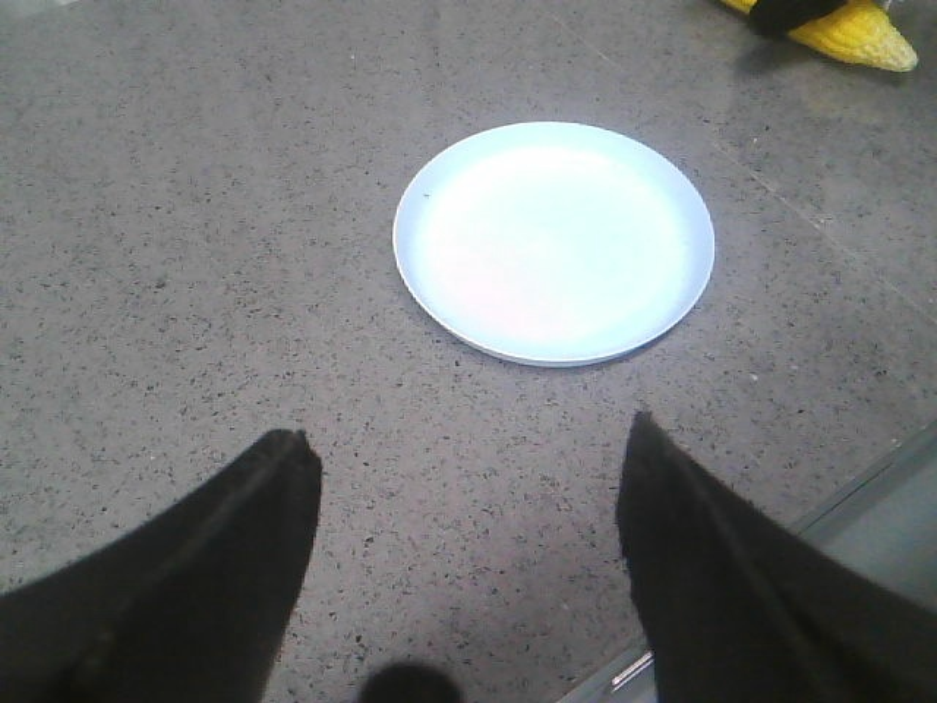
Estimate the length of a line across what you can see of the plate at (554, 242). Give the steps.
Actual span ≈ 18.1 cm
Edge pixels: (394, 243), (713, 243)
Span in pixels = 713 − 394 = 319 px
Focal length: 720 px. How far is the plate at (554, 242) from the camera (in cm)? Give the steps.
Depth = focal length × actual span / span in pixels = 720 × 18.1 / 319 = 40.9 cm
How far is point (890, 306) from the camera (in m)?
0.40
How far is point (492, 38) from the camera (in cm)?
55.6
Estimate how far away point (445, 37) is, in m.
0.56
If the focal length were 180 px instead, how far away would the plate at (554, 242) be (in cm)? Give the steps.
Depth = focal length × actual span / span in pixels = 180 × 18.1 / 319 = 10.2 cm
